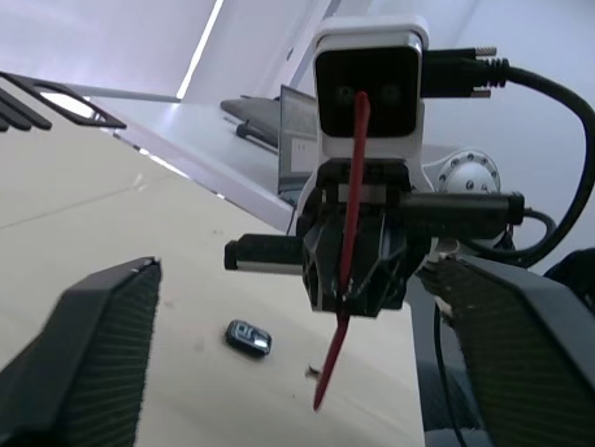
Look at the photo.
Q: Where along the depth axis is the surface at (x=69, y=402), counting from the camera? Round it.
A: The surface at (x=69, y=402) sits about 2 in away.
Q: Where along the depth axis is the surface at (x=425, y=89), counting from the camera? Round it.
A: The surface at (x=425, y=89) sits about 8 in away.
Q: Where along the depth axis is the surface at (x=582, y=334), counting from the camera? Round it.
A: The surface at (x=582, y=334) sits about 3 in away.
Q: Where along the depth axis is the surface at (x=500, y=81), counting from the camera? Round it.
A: The surface at (x=500, y=81) sits about 8 in away.
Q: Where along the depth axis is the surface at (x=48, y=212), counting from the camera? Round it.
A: The surface at (x=48, y=212) sits about 17 in away.
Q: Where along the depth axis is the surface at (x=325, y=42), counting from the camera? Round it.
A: The surface at (x=325, y=42) sits about 8 in away.
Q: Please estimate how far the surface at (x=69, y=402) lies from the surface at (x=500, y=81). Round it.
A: Just about 8 in.
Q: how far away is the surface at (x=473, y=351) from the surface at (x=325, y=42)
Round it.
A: Just about 6 in.
